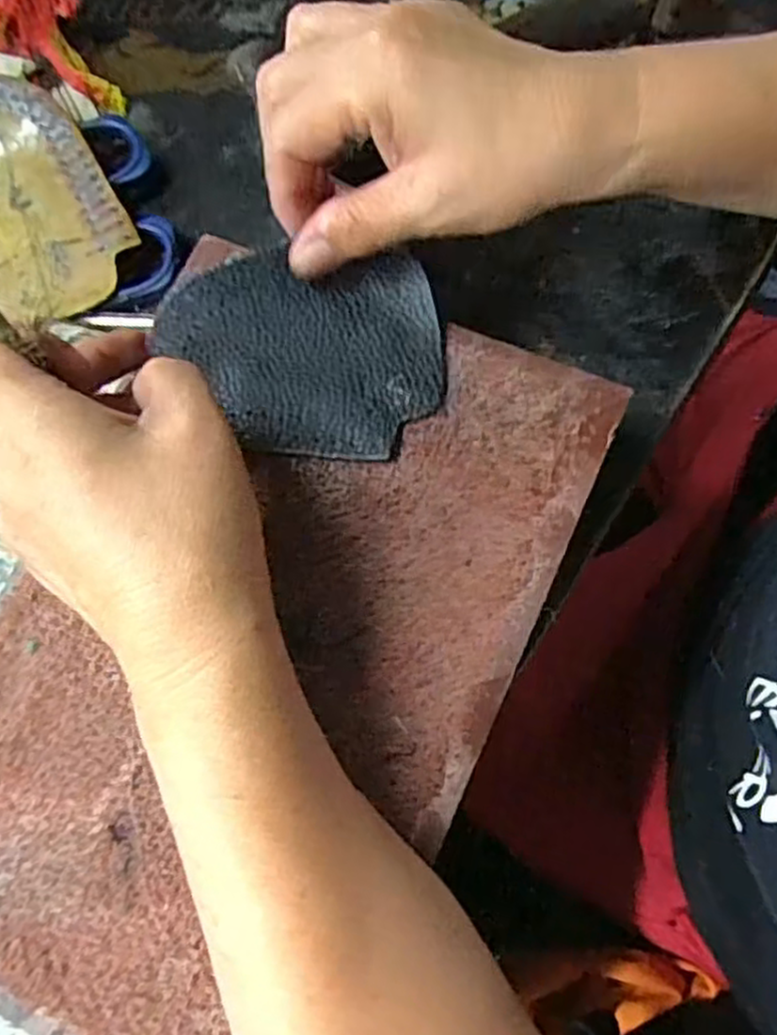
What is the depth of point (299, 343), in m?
0.269
